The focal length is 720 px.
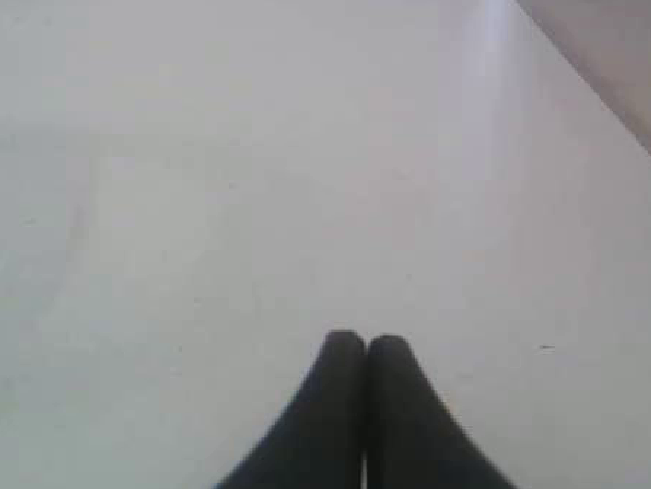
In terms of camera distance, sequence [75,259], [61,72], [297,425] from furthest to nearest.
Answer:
[61,72], [75,259], [297,425]

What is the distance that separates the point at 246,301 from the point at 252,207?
0.075 meters

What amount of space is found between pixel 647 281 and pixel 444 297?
0.098 m

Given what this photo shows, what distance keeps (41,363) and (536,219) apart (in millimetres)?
247

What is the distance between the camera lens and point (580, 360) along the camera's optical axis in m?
0.304

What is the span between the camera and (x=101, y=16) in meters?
0.610

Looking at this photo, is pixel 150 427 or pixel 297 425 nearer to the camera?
pixel 297 425

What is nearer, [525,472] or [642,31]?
[525,472]

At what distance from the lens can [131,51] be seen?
0.555 m

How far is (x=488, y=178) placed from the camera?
40.9cm

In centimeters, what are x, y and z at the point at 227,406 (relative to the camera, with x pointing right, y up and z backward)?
(-3.7, -6.2, -28.5)

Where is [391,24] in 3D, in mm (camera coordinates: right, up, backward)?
(54, 183, -584)

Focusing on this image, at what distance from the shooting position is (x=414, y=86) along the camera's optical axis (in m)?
0.498

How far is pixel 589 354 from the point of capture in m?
0.306

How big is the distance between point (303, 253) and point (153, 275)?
7.1cm

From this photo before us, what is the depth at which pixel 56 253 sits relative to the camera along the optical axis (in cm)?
35.8

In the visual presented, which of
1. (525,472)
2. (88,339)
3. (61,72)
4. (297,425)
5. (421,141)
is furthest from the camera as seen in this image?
(61,72)

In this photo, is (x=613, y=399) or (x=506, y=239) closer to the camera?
(x=613, y=399)

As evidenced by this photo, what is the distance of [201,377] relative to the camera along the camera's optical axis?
29.6cm

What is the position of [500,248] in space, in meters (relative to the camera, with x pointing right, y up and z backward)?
(0.089, -0.002, -0.361)

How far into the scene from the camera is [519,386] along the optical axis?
29.5 centimetres

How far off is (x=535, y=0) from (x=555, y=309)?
0.455 m

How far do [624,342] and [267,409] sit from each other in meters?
0.156
